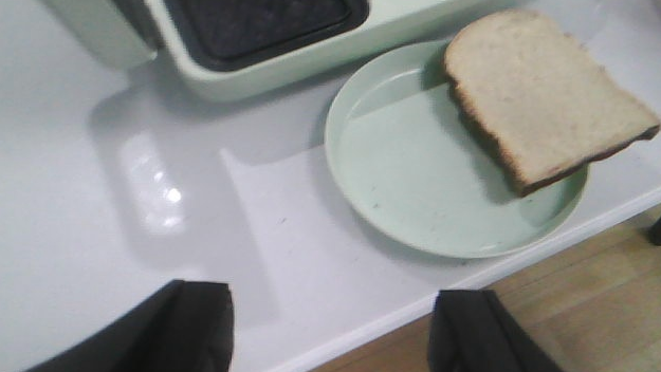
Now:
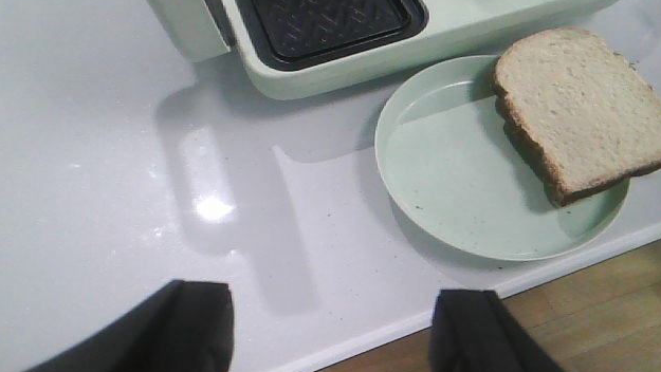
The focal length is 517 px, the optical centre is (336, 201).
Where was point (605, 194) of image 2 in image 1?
[565, 182]
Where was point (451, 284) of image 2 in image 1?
[414, 283]
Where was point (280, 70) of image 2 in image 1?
[216, 71]
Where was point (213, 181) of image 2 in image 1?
[155, 193]
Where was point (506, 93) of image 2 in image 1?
[457, 82]
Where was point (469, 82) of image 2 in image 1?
[419, 71]
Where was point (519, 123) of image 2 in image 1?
[473, 112]
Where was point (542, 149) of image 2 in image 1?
[498, 139]
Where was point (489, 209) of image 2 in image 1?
[447, 204]
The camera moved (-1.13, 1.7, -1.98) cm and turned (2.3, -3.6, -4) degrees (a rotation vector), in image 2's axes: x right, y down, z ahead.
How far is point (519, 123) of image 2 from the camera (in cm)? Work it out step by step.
Match in image 1: (473, 112)
Lens distortion: small
Without the rotation = (473, 112) rotated by (-2.3, 3.6, 4) degrees = (513, 143)
Parallax in y = 143 - 123 = 20 px
Pixels from centre = 143 - 201 = -58 px
Depth = (focal length * move down - pixels from centre * move ahead) / parallax = (517 * 1.7 - (-58) * (-1.98)) / 20 = (878.9 - 114.84) / 20 = 764.06 / 20 = 38.2 cm
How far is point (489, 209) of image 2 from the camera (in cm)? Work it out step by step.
Match in image 1: (447, 204)
Lens distortion: small
Without the rotation = (447, 204) rotated by (-2.3, 3.6, 4) degrees = (480, 234)
Parallax in y = 234 - 209 = 25 px
Pixels from centre = 234 - 201 = 33 px
Depth = (focal length * move down - pixels from centre * move ahead) / parallax = (517 * 1.7 - 33 * (-1.98)) / 25 = (878.9 - (-65.34)) / 25 = 944.24 / 25 = 37.8 cm
